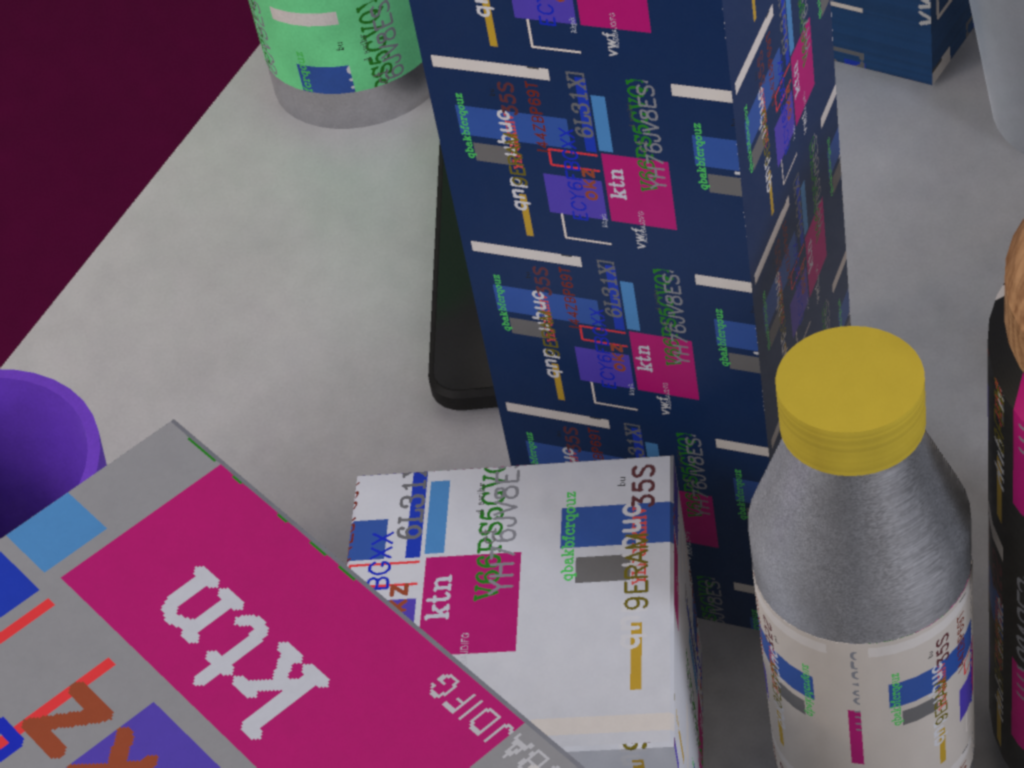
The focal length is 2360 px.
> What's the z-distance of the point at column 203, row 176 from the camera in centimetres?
77.8 cm
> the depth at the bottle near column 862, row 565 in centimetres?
48.9 cm
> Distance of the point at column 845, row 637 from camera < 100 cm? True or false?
True
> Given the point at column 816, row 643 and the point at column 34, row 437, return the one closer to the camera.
The point at column 816, row 643
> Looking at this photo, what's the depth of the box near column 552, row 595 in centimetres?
53.4 cm
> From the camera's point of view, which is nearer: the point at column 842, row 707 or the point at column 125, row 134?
The point at column 842, row 707
